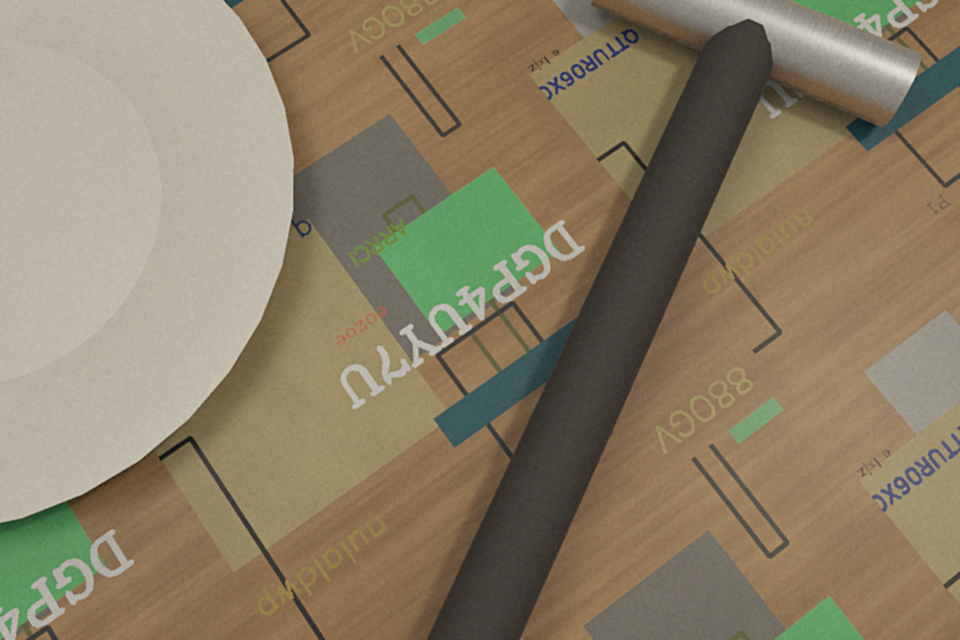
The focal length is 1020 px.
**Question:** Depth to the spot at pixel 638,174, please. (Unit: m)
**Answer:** approx. 0.356 m

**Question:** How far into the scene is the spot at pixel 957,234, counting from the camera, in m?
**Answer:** approx. 0.351 m

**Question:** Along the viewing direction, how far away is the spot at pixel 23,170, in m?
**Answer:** approx. 0.351 m

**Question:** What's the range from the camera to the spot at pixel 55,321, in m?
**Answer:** approx. 0.337 m

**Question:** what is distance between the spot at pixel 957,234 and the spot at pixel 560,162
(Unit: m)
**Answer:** approx. 0.138 m

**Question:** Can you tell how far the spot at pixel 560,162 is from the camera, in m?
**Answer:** approx. 0.357 m

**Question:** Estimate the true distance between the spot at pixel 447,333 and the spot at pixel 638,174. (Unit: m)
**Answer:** approx. 0.087 m

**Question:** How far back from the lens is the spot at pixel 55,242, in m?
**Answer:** approx. 0.344 m

